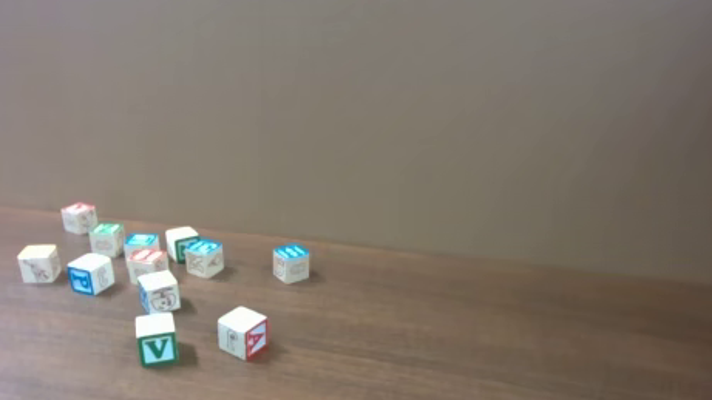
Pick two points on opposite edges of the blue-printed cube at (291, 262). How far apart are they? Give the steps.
Physical size ≈ 4.1 cm
Edges: (291, 244), (291, 283)
Size in pixels = 283 - 244 = 39 px
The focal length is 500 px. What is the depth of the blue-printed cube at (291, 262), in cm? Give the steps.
Distance from the camera = focal length × physical size / size in pixels = 500 × 4.1 / 39 = 52.6 cm
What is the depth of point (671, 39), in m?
0.47
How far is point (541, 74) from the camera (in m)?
0.50
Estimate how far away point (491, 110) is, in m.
0.53
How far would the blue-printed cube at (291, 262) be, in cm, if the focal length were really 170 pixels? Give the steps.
Distance from the camera = focal length × physical size / size in pixels = 170 × 4.1 / 39 = 17.9 cm
